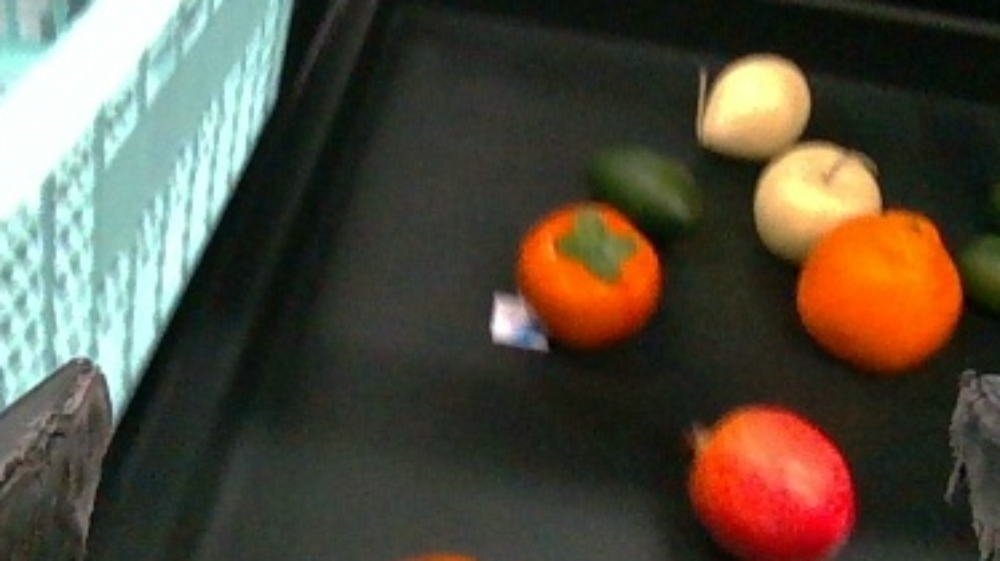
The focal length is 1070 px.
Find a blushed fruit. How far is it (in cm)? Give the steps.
Pixel: (771, 490)
Edge pixels: (704, 524), (843, 454)
Size in the image = sqrt((843 - 704)^2 + (524 - 454)^2) = 156 px
Actual size ≈ 7.6 cm
Depth = focal length * actual size / size in the image = 1070 * 7.6 / 156 = 52.1 cm
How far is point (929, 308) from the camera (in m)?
0.628
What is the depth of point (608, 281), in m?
0.631
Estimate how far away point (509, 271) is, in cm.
70.3
